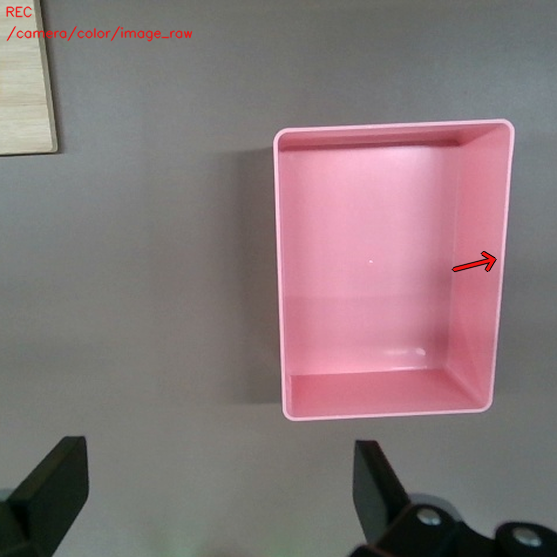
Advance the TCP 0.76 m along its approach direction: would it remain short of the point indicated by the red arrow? no
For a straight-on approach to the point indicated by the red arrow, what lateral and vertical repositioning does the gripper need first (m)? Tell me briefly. The move is 0.275 m to the right and 0.047 m up.
